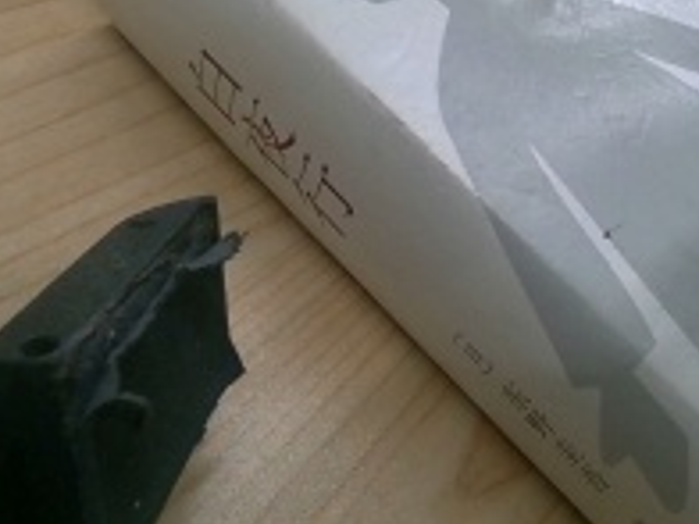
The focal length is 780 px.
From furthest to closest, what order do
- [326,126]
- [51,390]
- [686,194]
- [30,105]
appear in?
[30,105]
[326,126]
[686,194]
[51,390]

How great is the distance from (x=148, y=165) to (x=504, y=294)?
0.069 meters

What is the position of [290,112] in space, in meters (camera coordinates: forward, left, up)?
(0.122, 0.009, 0.024)

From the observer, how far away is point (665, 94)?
117 millimetres

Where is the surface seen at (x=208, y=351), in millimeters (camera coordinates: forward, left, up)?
(90, 15, -10)

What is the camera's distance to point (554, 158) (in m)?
0.109

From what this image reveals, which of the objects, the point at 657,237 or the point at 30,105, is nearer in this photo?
the point at 657,237

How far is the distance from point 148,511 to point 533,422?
0.059 m

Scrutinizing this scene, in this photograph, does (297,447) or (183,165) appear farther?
(183,165)

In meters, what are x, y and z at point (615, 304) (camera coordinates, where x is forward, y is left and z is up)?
(0.102, -0.036, -0.006)

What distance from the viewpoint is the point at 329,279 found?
13.8 cm

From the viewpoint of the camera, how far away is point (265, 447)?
11.9cm

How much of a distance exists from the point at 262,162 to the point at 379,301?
0.102ft

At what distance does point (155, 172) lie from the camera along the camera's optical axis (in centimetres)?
14.0

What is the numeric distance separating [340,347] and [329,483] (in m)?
0.022

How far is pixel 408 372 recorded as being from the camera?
0.132 meters

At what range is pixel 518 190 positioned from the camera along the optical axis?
0.350ft

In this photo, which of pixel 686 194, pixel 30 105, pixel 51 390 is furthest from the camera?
pixel 30 105

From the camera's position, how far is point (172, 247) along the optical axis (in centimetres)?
8.4

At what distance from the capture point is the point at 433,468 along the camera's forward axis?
0.124 m
